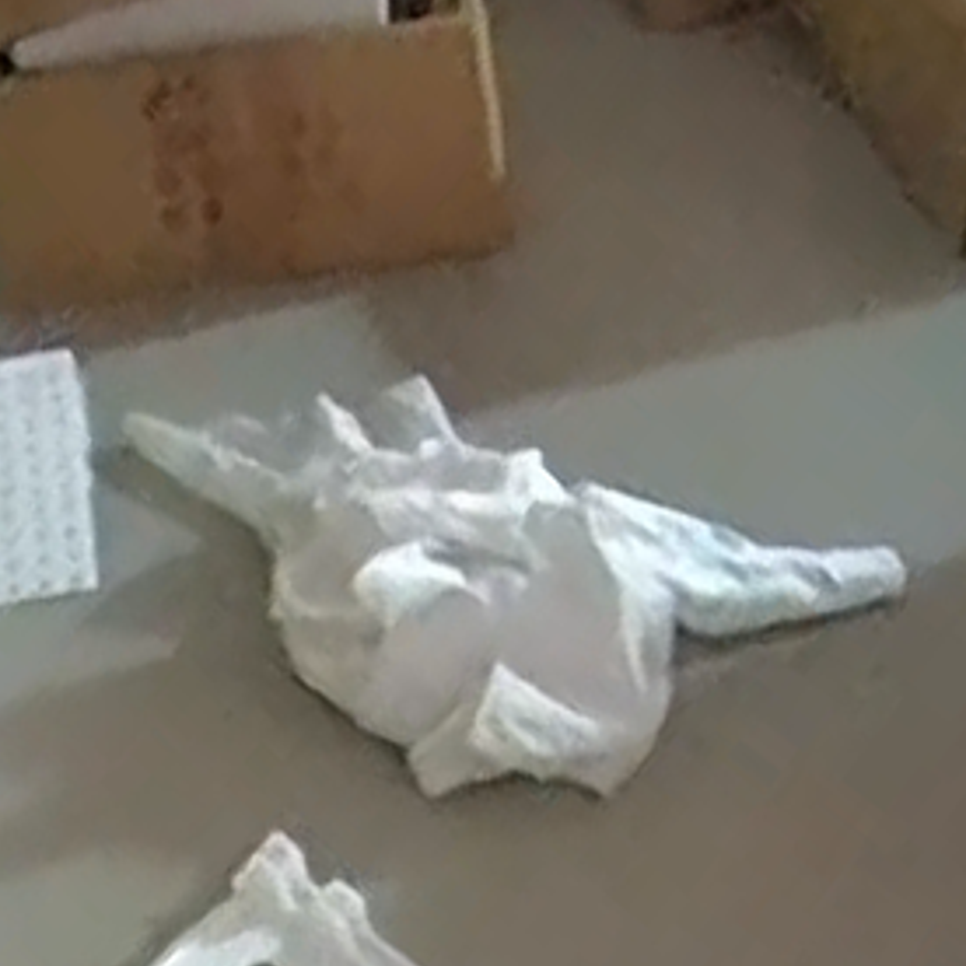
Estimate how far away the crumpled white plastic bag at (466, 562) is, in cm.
84.4
